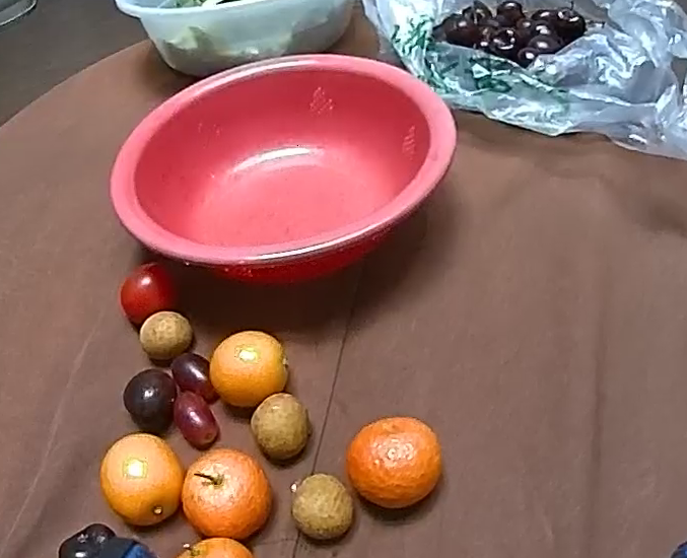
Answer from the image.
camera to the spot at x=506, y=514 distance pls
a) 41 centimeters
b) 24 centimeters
b)
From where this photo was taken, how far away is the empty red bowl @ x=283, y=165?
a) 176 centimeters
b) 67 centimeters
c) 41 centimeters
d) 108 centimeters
c)
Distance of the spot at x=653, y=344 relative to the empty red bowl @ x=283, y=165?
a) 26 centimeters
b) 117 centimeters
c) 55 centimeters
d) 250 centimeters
a)
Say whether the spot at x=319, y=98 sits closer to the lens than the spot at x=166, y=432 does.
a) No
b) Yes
a)
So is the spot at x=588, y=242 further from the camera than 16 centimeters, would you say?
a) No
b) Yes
b)
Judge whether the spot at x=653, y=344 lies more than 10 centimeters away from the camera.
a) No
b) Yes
b)
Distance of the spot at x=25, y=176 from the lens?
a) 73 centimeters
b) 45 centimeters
b)
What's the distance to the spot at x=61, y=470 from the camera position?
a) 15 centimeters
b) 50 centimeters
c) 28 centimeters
c)
